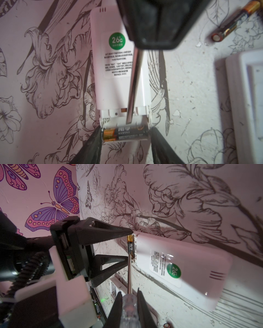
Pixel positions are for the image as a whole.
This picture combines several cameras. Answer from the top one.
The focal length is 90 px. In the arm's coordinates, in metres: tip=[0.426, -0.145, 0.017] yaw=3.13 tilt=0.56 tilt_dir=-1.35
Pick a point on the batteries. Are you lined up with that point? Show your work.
Batteries: at (125, 134)
Going straight down, the gripper lands at: (125, 133)
Gap right in the picture: about 0.000 m
Gap up in the picture: about 0.002 m
Picture right, in the arm's axes = (cos(yaw), sin(yaw)) = (cos(3.13), sin(3.13)) = (-1.000, 0.012)
Picture up, in the arm's axes = (-sin(yaw), cos(yaw)) = (-0.012, -1.000)
Move = gap right * picture right + gap up * picture up = 0.000 * (-1.000, 0.012) + 0.002 * (-0.012, -1.000) = (0.000, -0.002) m
Target = tip + move = (0.426, -0.145) + (0.000, -0.002) = (0.426, -0.147) m
Distance to move = sqrt(0.000^2 + (-0.002)^2) = 0.002 m
Lined up (within 0.02 m)? 0.002 < 0.02, so yes
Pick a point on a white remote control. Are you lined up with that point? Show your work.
White remote control: at (119, 79)
Going straight down, the gripper lands at: (125, 133)
Gap right in the picture: about -0.004 m
Gap up in the picture: about 0.051 m
Picture right, in the arm's axes = (cos(yaw), sin(yaw)) = (cos(3.13), sin(3.13)) = (-1.000, 0.012)
Picture up, in the arm's axes = (-sin(yaw), cos(yaw)) = (-0.012, -1.000)
Move = gap right * picture right + gap up * picture up = -0.004 * (-1.000, 0.012) + 0.051 * (-0.012, -1.000) = (0.003, -0.051) m
Target = tip + move = (0.426, -0.145) + (0.003, -0.051) = (0.429, -0.196) m
Distance to move = sqrt(0.003^2 + (-0.051)^2) = 0.051 m
Lined up (within 0.02 m)? 0.051 >= 0.02, so no
